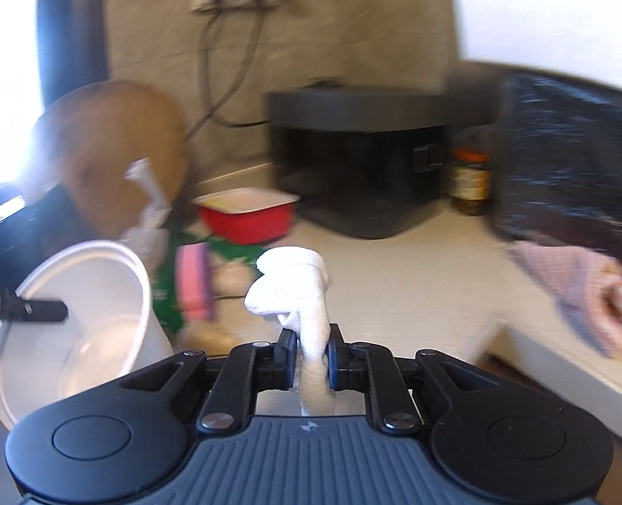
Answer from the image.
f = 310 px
Where in the image can you see the jar? If it isn't there, say "can't see it". -> (470, 184)
Can you see the black appliance? Write 1 for yes and 0 for no. -> 1
Give the pixel coordinates of the green packet. If it isn't there, say "can't see it". -> (169, 309)
Give me the depth of the spot at (114, 248). -> 17.2 cm.
Give the pixel coordinates of a red tray. If it isn't there, say "can't see it". -> (248, 221)
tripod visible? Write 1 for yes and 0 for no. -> 0
